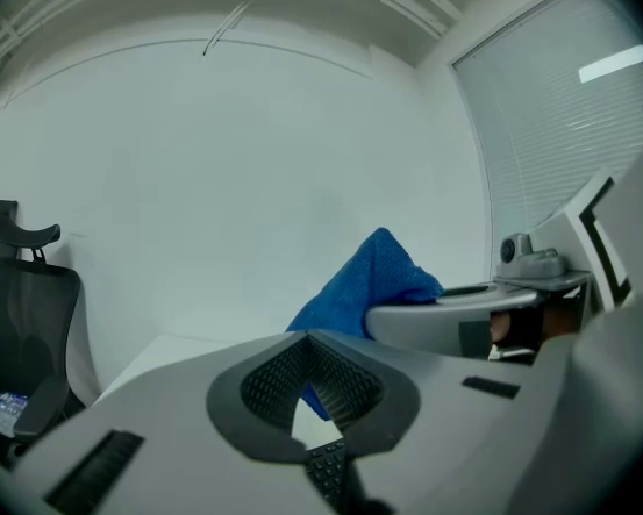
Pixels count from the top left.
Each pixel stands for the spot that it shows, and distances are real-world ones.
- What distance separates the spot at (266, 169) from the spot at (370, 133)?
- about 527 mm
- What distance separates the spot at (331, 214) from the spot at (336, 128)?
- about 390 mm
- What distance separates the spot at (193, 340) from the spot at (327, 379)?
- about 645 mm
